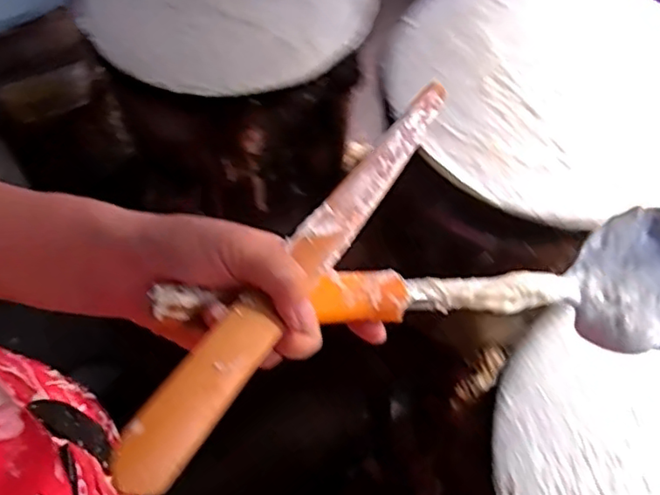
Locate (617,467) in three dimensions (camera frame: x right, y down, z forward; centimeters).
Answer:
(23.6, 18.4, 50.9)

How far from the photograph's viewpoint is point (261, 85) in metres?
0.737

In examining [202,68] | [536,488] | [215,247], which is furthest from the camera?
[202,68]

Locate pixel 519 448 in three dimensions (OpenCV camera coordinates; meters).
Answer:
(0.162, 0.175, 0.527)

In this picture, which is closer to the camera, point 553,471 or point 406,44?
point 553,471

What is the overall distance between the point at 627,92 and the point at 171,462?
0.861 metres

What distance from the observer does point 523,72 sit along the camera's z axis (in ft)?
2.442

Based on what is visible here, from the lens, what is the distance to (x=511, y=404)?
54.5 cm

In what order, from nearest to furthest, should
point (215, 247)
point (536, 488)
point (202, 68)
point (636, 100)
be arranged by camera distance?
point (215, 247)
point (536, 488)
point (202, 68)
point (636, 100)

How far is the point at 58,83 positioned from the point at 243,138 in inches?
21.86

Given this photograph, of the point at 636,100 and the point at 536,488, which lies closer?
the point at 536,488

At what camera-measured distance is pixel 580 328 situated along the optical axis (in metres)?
0.428

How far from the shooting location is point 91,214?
0.310 meters

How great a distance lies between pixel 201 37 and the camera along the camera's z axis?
2.459 ft

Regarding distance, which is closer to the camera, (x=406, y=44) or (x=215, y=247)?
(x=215, y=247)

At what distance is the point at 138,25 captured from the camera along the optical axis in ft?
2.496

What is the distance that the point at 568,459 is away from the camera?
520 millimetres

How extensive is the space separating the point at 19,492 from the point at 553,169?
596 millimetres

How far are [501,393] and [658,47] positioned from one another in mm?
586

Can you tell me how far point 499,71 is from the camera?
72.5cm

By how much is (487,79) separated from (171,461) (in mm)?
603

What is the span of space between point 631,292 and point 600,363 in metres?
0.156

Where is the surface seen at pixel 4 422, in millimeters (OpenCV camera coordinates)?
(-164, 88, 286)
